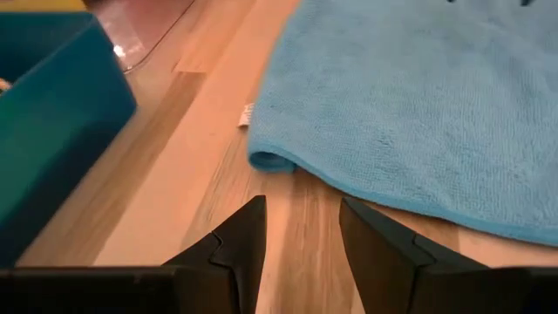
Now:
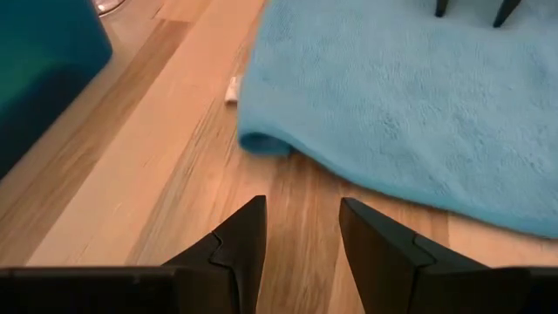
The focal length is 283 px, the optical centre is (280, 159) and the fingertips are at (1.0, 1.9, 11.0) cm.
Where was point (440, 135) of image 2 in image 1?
[430, 150]
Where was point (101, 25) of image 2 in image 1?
[126, 82]
